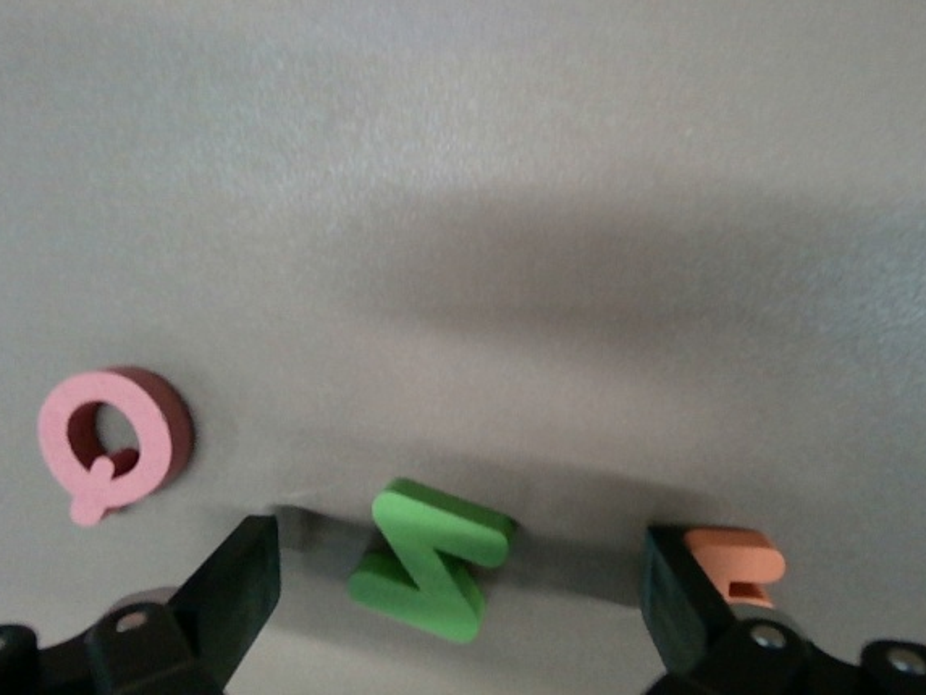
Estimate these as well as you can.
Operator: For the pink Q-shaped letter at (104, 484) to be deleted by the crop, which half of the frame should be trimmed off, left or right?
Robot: left
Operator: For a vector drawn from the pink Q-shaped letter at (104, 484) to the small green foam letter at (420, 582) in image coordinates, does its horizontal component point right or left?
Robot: right
